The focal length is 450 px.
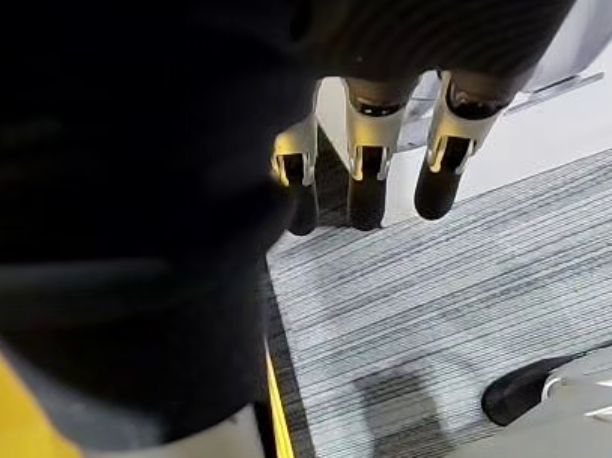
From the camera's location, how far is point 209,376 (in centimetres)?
6.6

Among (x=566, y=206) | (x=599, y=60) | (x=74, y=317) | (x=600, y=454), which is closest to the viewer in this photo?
(x=74, y=317)

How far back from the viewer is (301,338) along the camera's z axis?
2.082 ft

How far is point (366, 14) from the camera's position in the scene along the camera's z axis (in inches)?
2.76

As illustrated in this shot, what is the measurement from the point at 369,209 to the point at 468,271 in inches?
16.93

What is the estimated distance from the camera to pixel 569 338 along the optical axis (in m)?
0.49

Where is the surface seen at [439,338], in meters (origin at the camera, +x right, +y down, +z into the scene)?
(0.171, 0.140, 0.556)

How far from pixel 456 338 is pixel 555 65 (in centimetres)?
31.6

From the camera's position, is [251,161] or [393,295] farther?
[393,295]

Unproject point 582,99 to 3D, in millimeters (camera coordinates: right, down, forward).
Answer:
(273, -127, 451)

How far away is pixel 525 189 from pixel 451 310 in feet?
0.58

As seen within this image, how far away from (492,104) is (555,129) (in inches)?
17.01

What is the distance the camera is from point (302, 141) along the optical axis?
0.475 feet

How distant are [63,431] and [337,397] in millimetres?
561

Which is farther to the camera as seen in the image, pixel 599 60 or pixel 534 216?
pixel 534 216

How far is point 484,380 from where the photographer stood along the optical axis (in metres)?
0.52

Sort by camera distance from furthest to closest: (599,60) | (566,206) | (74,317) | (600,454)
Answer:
(566,206)
(599,60)
(600,454)
(74,317)

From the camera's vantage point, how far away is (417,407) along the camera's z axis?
0.54 metres

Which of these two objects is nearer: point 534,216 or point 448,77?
point 448,77

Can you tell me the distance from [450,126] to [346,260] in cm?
50.5

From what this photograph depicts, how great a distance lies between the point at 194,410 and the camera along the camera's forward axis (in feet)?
0.22

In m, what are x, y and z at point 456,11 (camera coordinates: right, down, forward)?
(0.023, -0.032, 0.072)

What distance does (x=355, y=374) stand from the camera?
58.7cm
